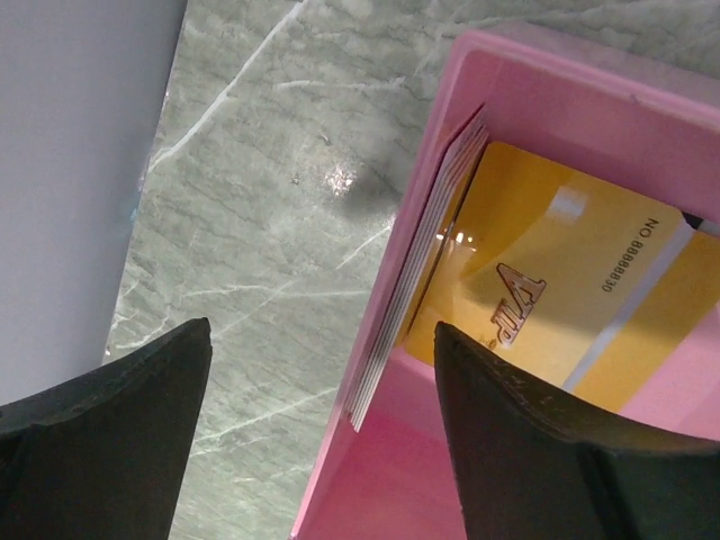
Q1. Under 34 centimeters from the camera, the spot at (588, 347)? (yes/no)
A1. Yes.

Q2. Tell me the distance from the viewpoint to the spot at (565, 111). Measure in centimeters.
A2. 13.7

Q3. distance the spot at (582, 385) and the spot at (565, 111)
Measure in centimeters.
A3. 9.1

Q4. Between the spot at (582, 385) and the spot at (33, 491), which is nearer the lens?
A4. spot at (33, 491)

Q5. Any idea how far the spot at (33, 491) is from the spot at (15, 101)? Measure in centimeters.
A5. 15.7

Q6. How far from the camera would you say the spot at (7, 123) is? Measure in centimeters.
A6. 16.7

Q7. Which is the far one, the spot at (581, 412) or the spot at (15, 101)?
A7. spot at (15, 101)

